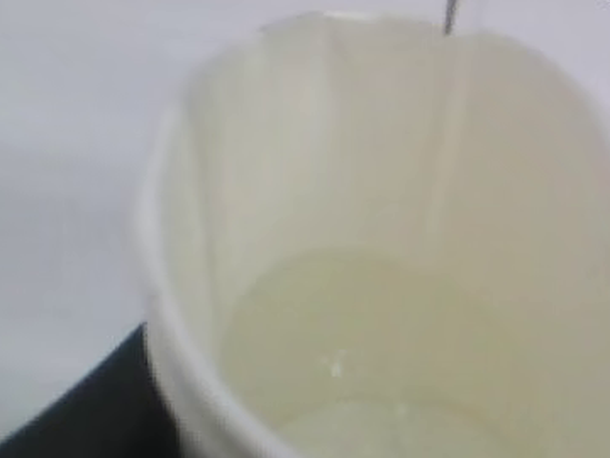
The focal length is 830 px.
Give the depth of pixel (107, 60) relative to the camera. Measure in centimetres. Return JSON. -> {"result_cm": 37}
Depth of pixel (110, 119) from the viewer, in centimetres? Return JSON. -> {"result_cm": 33}
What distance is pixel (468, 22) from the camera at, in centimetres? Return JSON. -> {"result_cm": 44}
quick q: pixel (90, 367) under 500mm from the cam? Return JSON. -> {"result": true}
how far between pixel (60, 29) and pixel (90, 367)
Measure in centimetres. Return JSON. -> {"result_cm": 20}
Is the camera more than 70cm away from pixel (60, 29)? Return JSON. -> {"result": false}
